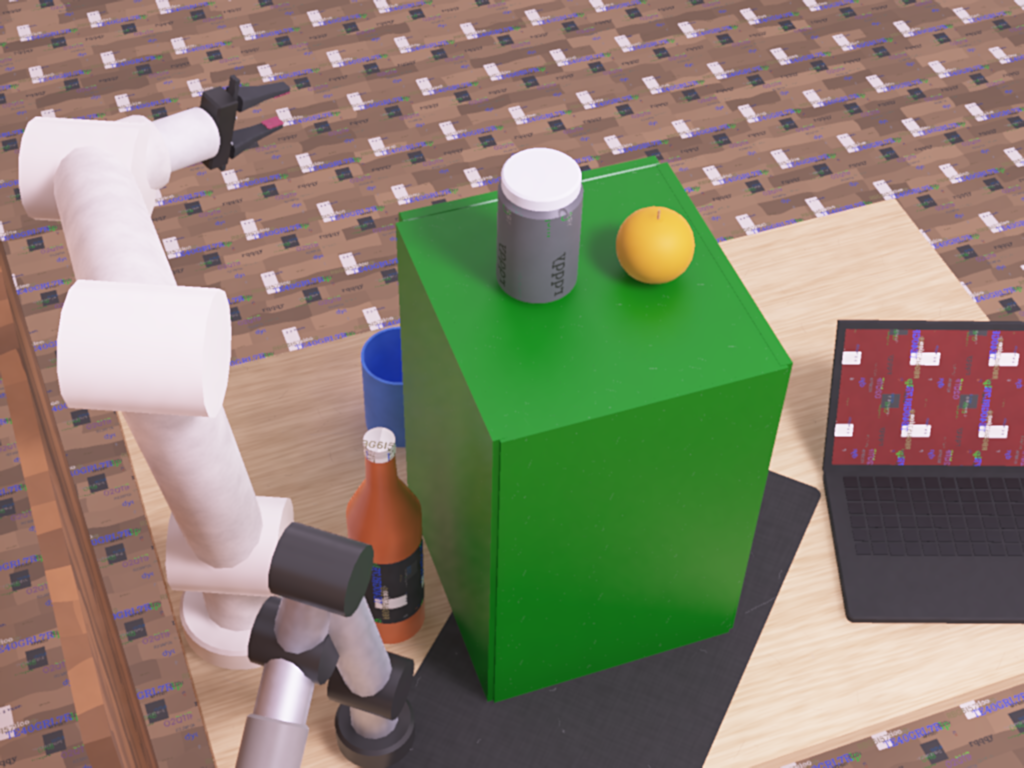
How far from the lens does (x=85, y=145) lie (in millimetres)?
1566

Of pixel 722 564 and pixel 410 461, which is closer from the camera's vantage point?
pixel 722 564

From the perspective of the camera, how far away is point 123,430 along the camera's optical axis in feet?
6.30

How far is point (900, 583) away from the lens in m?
1.78

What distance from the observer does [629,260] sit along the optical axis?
4.783 feet

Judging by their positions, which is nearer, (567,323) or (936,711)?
(567,323)

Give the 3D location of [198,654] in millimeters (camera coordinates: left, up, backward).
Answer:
(333, -287, -1710)

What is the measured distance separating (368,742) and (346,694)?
8.7 centimetres

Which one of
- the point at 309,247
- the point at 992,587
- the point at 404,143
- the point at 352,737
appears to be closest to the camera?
the point at 352,737

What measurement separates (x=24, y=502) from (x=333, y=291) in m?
0.78

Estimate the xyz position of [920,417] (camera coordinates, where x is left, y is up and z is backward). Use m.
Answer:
(-0.472, -0.039, -1.860)

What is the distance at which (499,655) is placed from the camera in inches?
63.76

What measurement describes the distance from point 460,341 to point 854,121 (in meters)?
2.58

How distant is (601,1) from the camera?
4.09 meters

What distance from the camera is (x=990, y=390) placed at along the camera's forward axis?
6.063 ft

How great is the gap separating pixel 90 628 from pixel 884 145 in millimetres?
2818

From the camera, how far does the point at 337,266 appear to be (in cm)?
344.5
